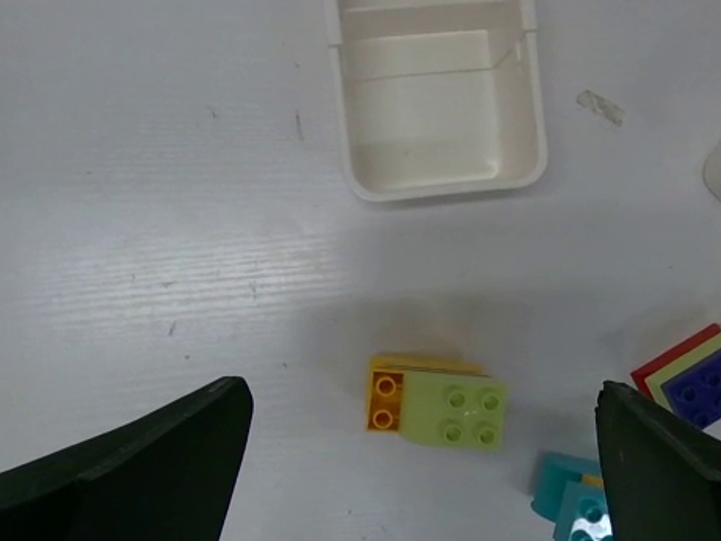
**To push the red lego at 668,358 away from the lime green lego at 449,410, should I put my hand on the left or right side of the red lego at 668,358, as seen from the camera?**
left

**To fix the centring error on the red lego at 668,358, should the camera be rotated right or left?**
right

